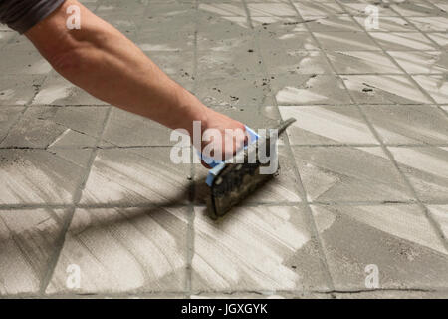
Q1. what depth is the blue handle at
I need it in meters. Format: JSON
A1. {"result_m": 0.924}

